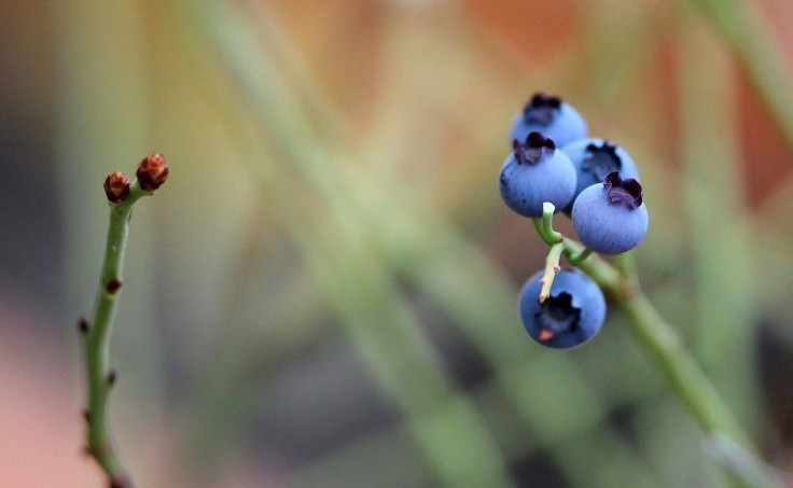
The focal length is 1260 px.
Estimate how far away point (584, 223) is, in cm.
11.9
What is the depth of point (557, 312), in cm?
12.8
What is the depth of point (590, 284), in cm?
13.2
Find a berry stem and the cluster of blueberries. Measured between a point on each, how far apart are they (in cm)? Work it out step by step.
Berry stem: pixel (101, 339), depth ~ 13.1 cm
Cluster of blueberries: pixel (580, 198), depth ~ 12.1 cm
Offset across the image ~ 5.1 cm
Depth offset = 13.1 - 12.1 = 1.0 cm
Straight-line distance = sqrt(offset across the image**2 + depth offset**2) = sqrt(5.1**2 + 1.0**2) = 5.2 cm
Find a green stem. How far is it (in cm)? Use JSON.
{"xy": [551, 269], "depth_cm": 11.5}
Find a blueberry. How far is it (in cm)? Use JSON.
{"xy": [562, 309], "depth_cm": 12.9}
